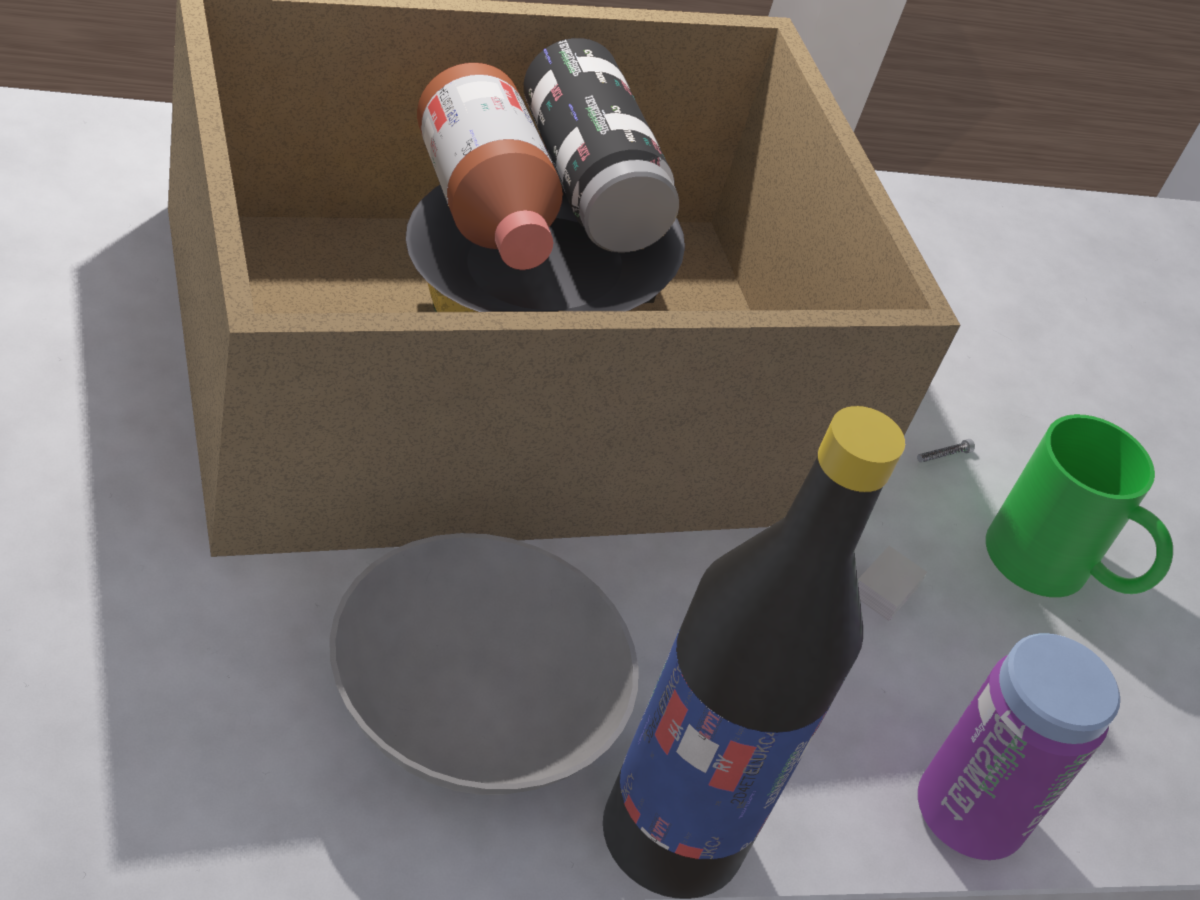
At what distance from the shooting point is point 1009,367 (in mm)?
1180

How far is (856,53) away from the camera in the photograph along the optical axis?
2.266 m

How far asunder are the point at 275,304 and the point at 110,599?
0.253 meters

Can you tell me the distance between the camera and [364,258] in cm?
110.1

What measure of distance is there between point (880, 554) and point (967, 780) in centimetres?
20.6

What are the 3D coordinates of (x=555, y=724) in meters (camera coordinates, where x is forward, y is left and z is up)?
(0.874, 0.024, -0.145)

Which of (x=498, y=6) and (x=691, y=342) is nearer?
(x=691, y=342)

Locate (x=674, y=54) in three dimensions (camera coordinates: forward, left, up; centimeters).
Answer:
(109.2, -4.9, 26.1)

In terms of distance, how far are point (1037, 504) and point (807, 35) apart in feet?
4.556

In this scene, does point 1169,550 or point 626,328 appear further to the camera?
point 1169,550

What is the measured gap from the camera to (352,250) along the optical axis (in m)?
1.104

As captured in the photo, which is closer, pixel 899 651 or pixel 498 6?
pixel 899 651

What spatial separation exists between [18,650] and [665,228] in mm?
423

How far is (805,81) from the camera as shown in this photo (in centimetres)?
106.1

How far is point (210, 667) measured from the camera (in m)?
0.859

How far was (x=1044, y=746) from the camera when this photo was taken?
2.642 feet

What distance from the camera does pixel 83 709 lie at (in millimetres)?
826

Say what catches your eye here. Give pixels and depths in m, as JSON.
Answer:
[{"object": "mug", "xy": [1073, 517], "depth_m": 0.981}]
